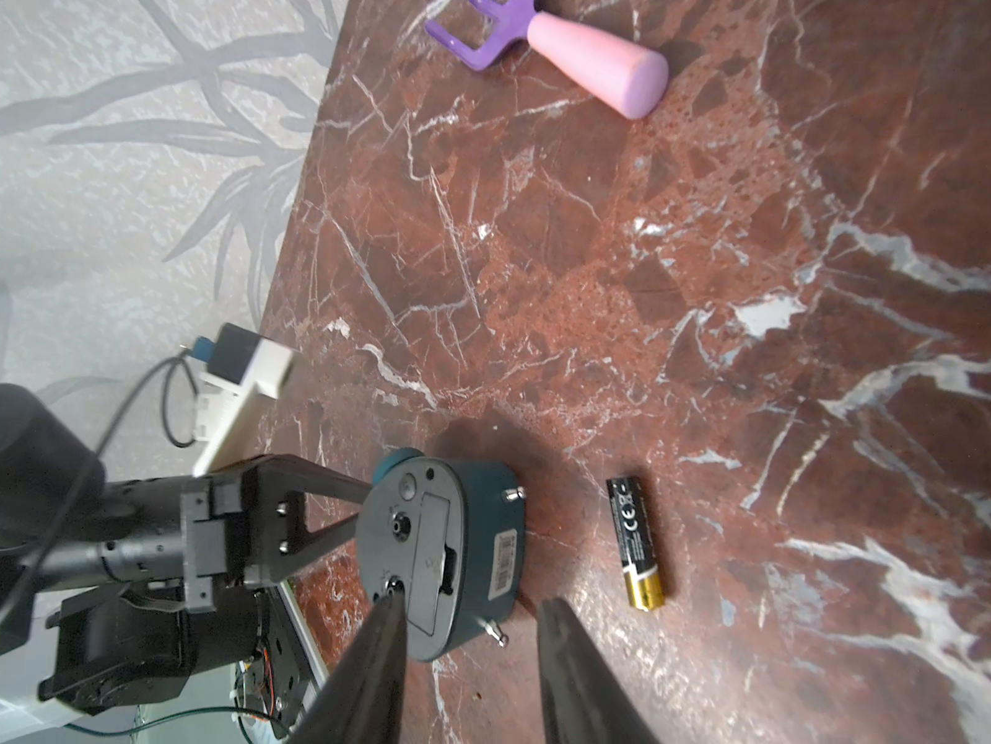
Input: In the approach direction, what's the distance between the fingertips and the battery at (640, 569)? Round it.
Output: Around 6 cm.
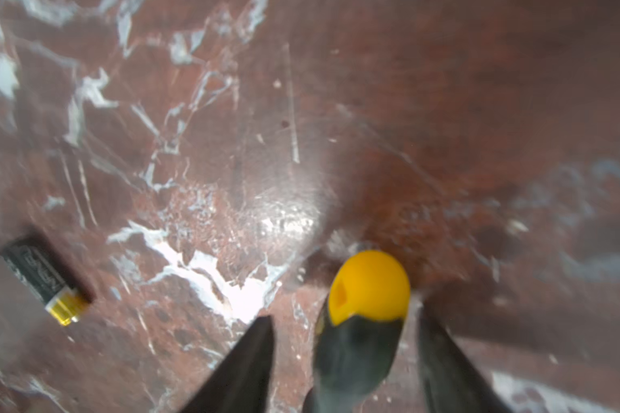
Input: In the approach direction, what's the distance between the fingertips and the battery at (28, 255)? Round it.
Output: Around 5 cm.
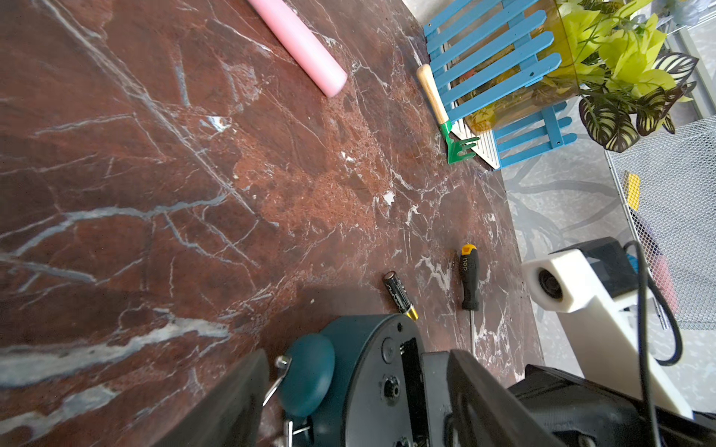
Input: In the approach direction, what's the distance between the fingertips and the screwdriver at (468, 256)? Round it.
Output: Around 23 cm.
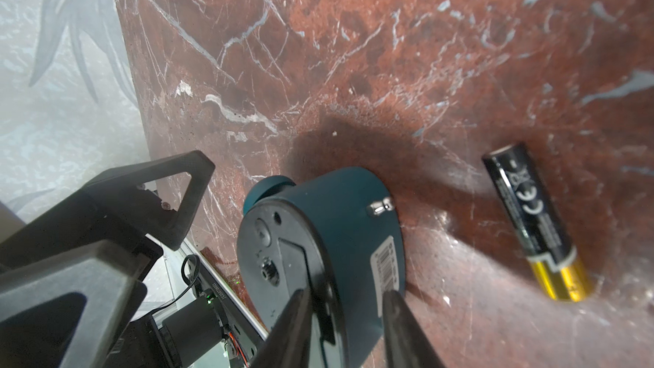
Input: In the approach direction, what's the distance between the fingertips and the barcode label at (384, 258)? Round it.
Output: Around 2 cm.
